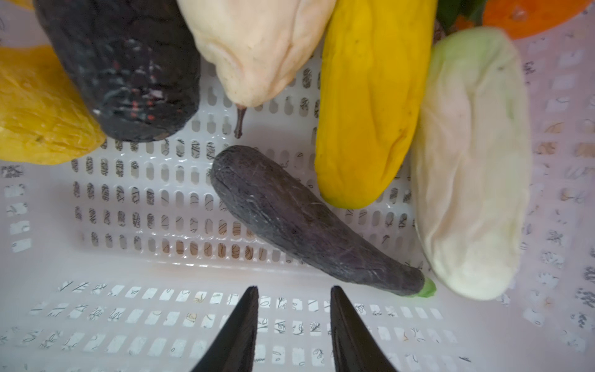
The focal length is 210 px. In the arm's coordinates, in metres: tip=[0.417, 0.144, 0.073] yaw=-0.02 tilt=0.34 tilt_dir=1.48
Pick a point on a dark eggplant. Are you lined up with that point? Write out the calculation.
Dark eggplant: at (305, 225)
Going straight down, the gripper lands at: (290, 244)
Error right in the picture ≈ 0.007 m
Error up in the picture ≈ 0.025 m
Picture right, in the arm's axes = (cos(yaw), sin(yaw)) = (cos(-0.02), sin(-0.02)) = (1.000, -0.020)
Picture up, in the arm's axes = (-sin(yaw), cos(yaw)) = (0.020, 1.000)
Move = error right * picture right + error up * picture up = 0.007 * (1.000, -0.020) + 0.025 * (0.020, 1.000) = (0.007, 0.025) m
Target = tip + move = (0.417, 0.144) + (0.007, 0.025) = (0.424, 0.169) m
Distance to move = sqrt(0.007^2 + 0.025^2) = 0.026 m
Lined up (within 0.02 m)? 0.026 >= 0.02, so no
